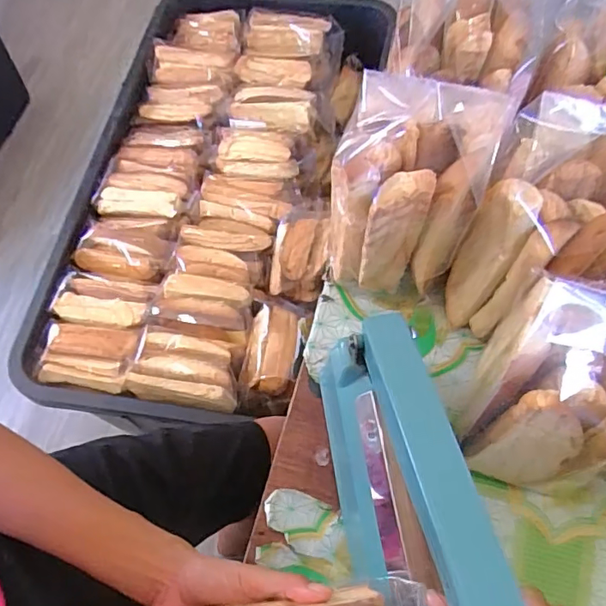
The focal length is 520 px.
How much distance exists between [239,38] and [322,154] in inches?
11.26

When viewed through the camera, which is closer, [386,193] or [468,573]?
[468,573]

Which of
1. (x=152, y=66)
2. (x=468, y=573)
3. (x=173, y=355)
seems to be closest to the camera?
(x=468, y=573)

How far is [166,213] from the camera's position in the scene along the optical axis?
93.3cm

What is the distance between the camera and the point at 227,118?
1.04 meters

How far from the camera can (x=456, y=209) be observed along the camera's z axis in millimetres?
409

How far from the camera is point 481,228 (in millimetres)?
428

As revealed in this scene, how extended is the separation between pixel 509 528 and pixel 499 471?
50 mm

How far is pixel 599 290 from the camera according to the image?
294 mm

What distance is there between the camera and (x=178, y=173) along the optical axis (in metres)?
0.96

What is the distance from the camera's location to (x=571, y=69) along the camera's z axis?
0.45 meters

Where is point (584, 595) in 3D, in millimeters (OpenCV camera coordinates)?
(225, 231, 365)

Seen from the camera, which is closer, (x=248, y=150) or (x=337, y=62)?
(x=248, y=150)

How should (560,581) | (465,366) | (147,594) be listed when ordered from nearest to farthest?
(147,594) → (560,581) → (465,366)

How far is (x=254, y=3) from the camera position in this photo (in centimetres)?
117.8

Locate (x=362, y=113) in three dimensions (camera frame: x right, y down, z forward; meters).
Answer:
(0.045, -0.132, 0.418)

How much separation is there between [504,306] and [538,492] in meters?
0.16

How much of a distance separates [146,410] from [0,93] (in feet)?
3.72

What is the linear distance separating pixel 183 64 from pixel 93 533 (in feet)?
3.25

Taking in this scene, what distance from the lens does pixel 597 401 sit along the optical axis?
318 millimetres

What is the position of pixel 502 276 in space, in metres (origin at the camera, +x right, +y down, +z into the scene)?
(0.161, -0.017, 0.426)

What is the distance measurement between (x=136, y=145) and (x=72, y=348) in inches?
16.27

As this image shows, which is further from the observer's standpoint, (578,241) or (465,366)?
(465,366)
